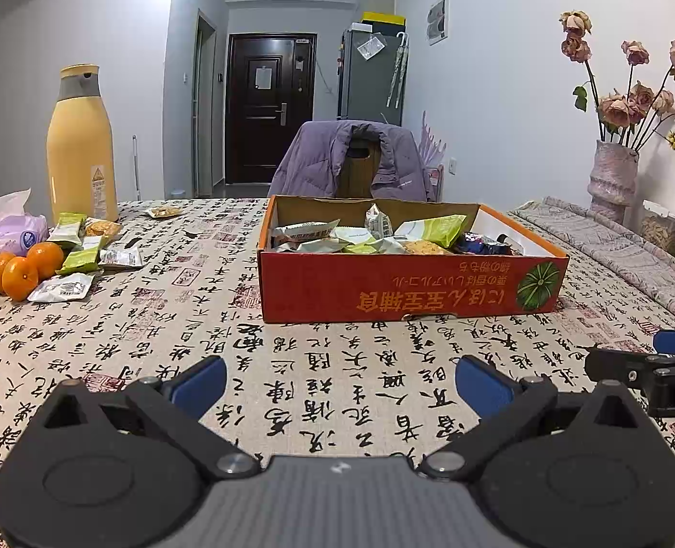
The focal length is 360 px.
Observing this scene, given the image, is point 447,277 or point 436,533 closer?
point 436,533

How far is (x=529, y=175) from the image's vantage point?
4.095 feet

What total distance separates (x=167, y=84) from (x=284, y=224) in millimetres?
2616

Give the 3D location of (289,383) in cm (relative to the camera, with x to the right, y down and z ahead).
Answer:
(-3.5, 7.9, 25.3)

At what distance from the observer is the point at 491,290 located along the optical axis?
0.337 m

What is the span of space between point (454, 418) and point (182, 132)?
3.321m

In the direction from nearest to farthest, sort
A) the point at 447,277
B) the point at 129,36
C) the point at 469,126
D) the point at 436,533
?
1. the point at 436,533
2. the point at 447,277
3. the point at 469,126
4. the point at 129,36

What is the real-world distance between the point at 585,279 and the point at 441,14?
226.3 centimetres

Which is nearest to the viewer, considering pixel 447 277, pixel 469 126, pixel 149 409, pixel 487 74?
pixel 149 409

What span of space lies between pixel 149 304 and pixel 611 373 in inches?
15.28

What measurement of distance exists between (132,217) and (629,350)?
80.3 cm

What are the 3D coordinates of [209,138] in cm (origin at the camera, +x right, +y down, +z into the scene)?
(-149.1, -156.4, 378.9)

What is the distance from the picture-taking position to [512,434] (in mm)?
66

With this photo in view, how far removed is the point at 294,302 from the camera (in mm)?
316

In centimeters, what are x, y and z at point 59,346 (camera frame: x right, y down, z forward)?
(-25.2, 6.7, 25.1)

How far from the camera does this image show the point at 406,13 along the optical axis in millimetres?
2608

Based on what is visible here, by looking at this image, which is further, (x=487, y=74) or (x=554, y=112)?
(x=487, y=74)

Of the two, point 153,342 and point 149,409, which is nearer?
point 149,409

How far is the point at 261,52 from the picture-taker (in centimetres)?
399.0

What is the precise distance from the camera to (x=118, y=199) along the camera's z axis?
2.511 meters

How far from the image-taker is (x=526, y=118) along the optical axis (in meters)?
1.212

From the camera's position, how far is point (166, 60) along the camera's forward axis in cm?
218.8

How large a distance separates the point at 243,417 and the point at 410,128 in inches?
113.18
